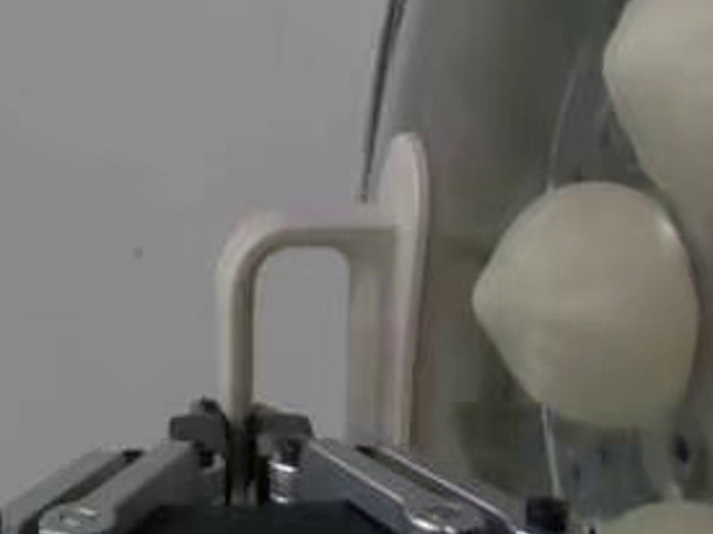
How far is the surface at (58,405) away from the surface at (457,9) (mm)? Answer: 359
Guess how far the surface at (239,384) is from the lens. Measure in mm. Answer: 231
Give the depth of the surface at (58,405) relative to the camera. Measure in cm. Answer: 51.5
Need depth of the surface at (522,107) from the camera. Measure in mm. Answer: 309
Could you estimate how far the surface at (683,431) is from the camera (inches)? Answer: 10.8
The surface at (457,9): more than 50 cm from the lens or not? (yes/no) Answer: No
